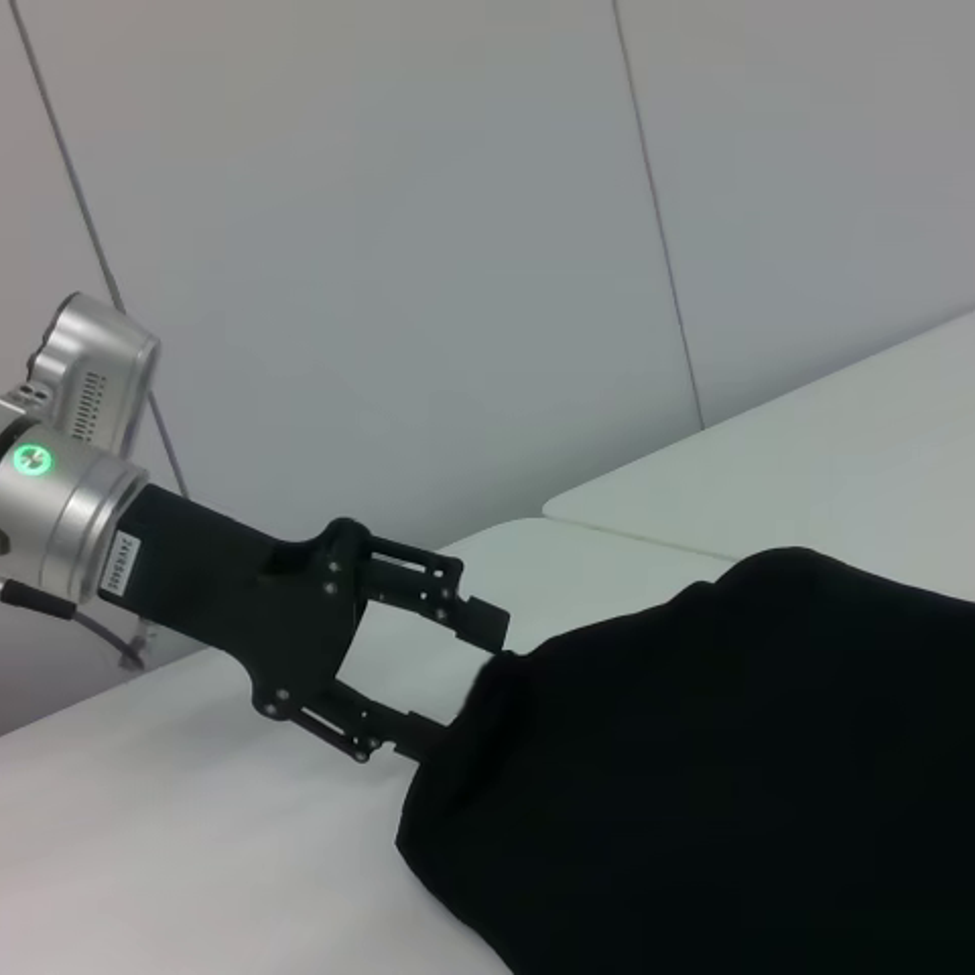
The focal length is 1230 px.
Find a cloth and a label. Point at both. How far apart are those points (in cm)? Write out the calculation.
Cloth: pixel (803, 766), depth ≈ 45.5 cm
Label: pixel (126, 547), depth ≈ 49.1 cm
Offset across the image ≈ 27.1 cm
Depth offset = 49.1 - 45.5 = 3.6 cm
Total distance = √(offset across the image² + depth offset²) = √(27.1² + 3.6²) = 27.3 cm
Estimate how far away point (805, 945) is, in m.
0.362
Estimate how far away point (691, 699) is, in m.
0.521
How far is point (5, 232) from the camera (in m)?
0.747
